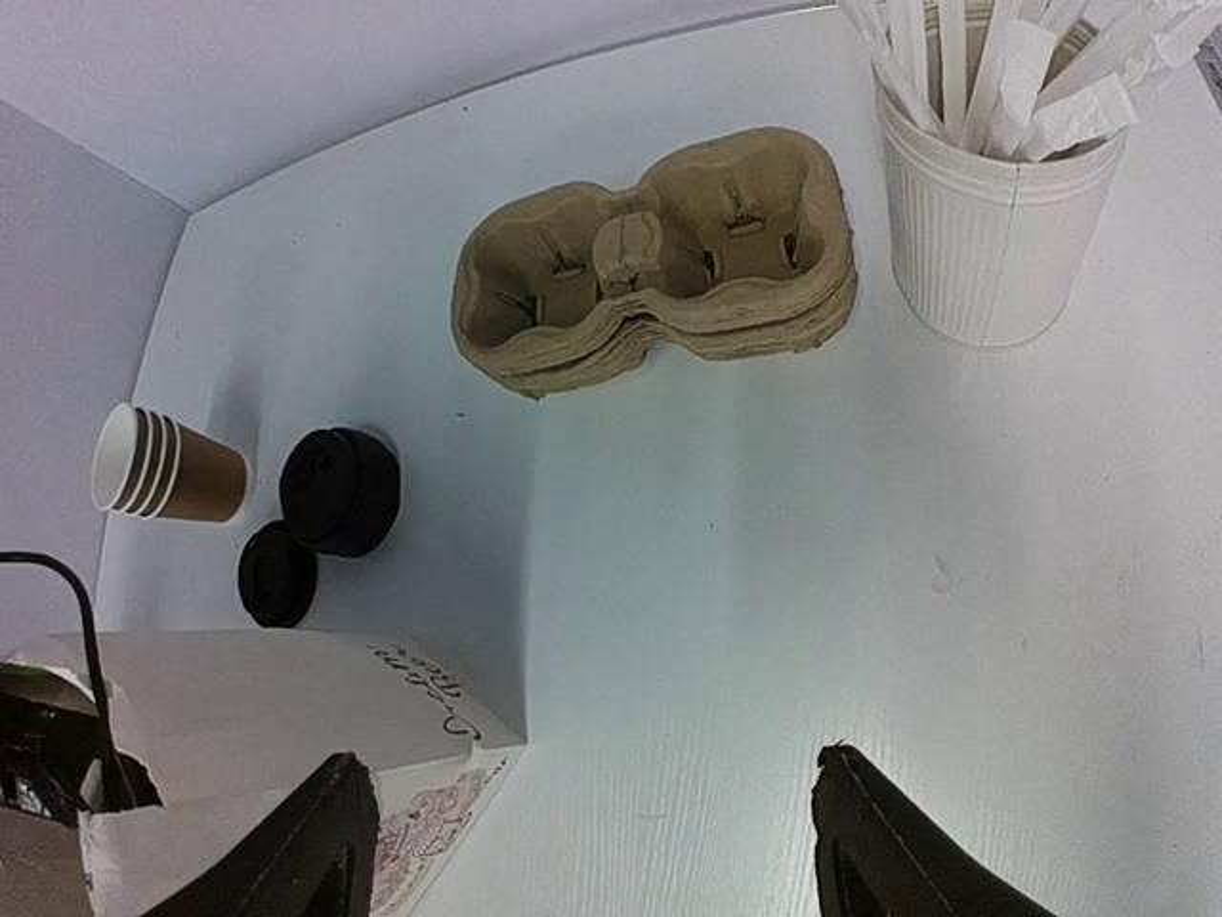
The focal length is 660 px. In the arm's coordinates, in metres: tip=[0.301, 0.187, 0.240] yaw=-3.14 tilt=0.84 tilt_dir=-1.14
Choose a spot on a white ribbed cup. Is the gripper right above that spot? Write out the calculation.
White ribbed cup: at (990, 237)
Going straight down, the gripper lands at: (800, 686)
Offset right in the image: about 0.110 m
Offset up in the image: about 0.167 m
Image right, in the arm's axes = (cos(yaw), sin(yaw)) = (cos(-3.14), sin(-3.14)) = (-1.000, -0.002)
Image up, in the arm's axes = (-sin(yaw), cos(yaw)) = (0.002, -1.000)
Move = offset right * image right + offset up * image up = 0.110 * (-1.000, -0.002) + 0.167 * (0.002, -1.000) = (-0.110, -0.167) m
New position = tip + move = (0.301, 0.187) + (-0.110, -0.167) = (0.191, 0.020) m
Distance to move = sqrt((-0.110)^2 + (-0.167)^2) = 0.200 m
Lined up (within 0.02 m)? 0.200 >= 0.02, so no
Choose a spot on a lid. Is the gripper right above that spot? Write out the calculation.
Lid: at (277, 572)
Going straight down, the gripper lands at: (800, 686)
Offset right in the image: about -0.373 m
Offset up in the image: about 0.075 m
Image right, in the arm's axes = (cos(yaw), sin(yaw)) = (cos(-3.14), sin(-3.14)) = (-1.000, -0.002)
Image up, in the arm's axes = (-sin(yaw), cos(yaw)) = (0.002, -1.000)
Move = offset right * image right + offset up * image up = -0.373 * (-1.000, -0.002) + 0.075 * (0.002, -1.000) = (0.373, -0.074) m
New position = tip + move = (0.301, 0.187) + (0.373, -0.074) = (0.674, 0.113) m
Distance to move = sqrt(0.373^2 + (-0.074)^2) = 0.380 m
Lined up (within 0.02 m)? 0.380 >= 0.02, so no
